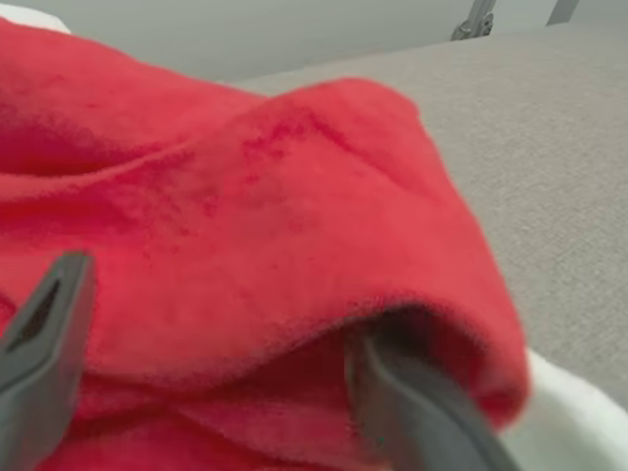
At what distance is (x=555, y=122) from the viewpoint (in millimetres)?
456

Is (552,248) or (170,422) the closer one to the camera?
(170,422)

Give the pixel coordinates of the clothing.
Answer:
(199, 170)

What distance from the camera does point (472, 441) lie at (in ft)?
0.244

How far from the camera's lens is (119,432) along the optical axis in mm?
107

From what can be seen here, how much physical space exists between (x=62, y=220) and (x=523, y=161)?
327 mm

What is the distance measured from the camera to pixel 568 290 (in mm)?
300

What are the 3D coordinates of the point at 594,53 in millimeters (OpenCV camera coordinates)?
(265, -175, 630)

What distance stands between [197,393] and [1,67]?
0.086 metres

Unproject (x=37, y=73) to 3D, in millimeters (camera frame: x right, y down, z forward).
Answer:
(-63, -37, 133)

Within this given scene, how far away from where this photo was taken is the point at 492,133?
42.2 cm

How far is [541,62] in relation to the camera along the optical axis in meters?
0.578

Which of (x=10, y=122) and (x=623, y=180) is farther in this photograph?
(x=623, y=180)

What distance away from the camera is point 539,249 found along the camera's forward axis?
321 mm

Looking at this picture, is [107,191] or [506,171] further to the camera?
[506,171]

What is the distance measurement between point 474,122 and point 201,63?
38.2 cm

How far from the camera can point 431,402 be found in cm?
7.9

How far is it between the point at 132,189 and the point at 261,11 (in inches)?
25.98
